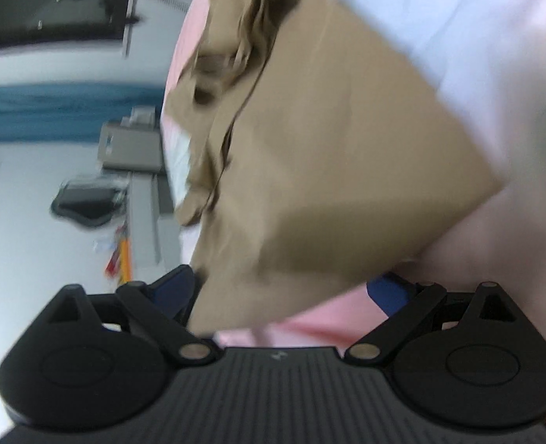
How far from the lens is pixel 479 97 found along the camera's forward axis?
0.085 metres

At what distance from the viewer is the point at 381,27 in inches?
4.74

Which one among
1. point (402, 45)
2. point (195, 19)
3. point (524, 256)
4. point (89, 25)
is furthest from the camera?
point (89, 25)

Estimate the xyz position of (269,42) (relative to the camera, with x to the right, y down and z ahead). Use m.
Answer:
(-0.003, -0.132, 0.185)

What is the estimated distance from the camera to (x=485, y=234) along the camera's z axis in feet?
0.294

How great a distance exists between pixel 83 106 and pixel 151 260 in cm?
118.9

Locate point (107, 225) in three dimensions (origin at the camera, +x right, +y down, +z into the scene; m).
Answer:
(-1.005, 0.035, 1.562)

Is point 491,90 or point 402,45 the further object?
point 402,45

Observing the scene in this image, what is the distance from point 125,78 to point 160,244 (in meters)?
1.145

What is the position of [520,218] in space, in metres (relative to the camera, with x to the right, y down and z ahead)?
(0.088, 0.001, 0.076)

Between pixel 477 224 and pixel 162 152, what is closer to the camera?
pixel 477 224

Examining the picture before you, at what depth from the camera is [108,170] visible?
119.9 cm

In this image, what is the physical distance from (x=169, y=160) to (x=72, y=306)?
1.952ft

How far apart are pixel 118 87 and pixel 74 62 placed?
367 millimetres

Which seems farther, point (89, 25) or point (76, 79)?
point (76, 79)

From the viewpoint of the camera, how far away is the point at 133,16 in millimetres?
1175

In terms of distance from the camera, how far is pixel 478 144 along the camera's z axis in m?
0.088

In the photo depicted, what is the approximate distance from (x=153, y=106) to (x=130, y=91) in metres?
0.194

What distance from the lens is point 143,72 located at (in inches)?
60.87

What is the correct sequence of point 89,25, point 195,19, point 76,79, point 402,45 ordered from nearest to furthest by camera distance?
point 402,45 < point 195,19 < point 89,25 < point 76,79

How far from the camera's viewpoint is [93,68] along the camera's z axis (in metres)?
1.380

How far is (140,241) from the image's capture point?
4.066 feet

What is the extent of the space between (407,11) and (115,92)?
6.375ft
